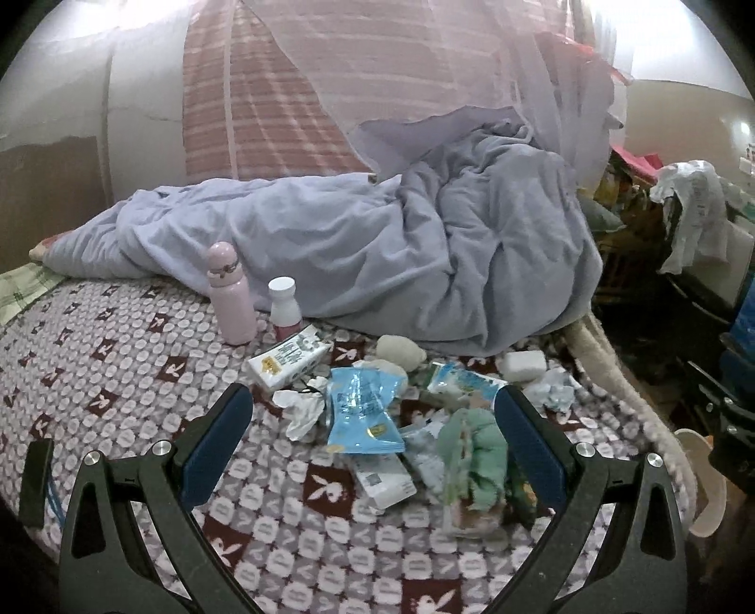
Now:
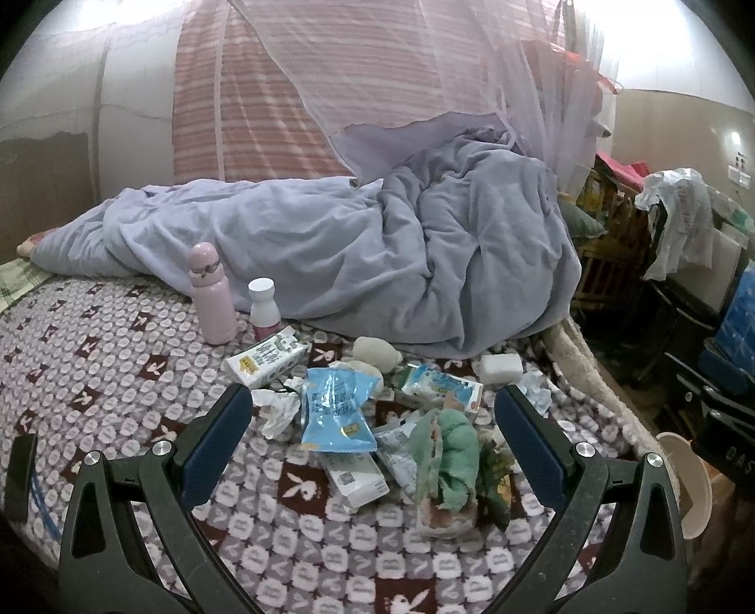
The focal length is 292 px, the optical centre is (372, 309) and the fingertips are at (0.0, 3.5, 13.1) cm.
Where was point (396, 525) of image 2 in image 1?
[423, 526]
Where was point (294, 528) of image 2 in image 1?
[321, 531]
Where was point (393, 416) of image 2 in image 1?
[418, 415]
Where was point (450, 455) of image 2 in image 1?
[479, 455]
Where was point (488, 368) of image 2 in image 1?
[511, 365]
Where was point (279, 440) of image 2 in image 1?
[304, 442]
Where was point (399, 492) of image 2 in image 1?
[425, 493]
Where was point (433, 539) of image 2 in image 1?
[459, 539]
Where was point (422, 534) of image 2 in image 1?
[448, 534]
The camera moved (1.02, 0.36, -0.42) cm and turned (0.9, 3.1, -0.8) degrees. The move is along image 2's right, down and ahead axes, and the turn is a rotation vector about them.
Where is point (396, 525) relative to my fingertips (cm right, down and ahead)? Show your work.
Same point in image 1: (423, 526)
Lens distortion: too large to triangulate
Depth ≈ 21.6 cm
Right of the camera ≈ 2.2 cm
Down from the camera ≈ 20.2 cm
From the fingertips = (right, down, depth) − fingertips = (2.2, 20.2, 21.6) − (0.0, 3.5, 13.1) = (2.2, 16.7, 8.5) cm
If I closed now, would that point be between the fingertips? no
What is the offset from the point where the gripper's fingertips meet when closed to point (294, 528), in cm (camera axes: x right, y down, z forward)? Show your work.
Same point in image 1: (321, 531)
Lens distortion: too large to triangulate
Depth ≈ 20.4 cm
Right of the camera ≈ -7.2 cm
Down from the camera ≈ 20.1 cm
From the fingertips = (right, down, depth) − fingertips = (-7.2, 20.1, 20.4) − (0.0, 3.5, 13.1) = (-7.2, 16.6, 7.3) cm
If I closed now, would that point be between the fingertips? no
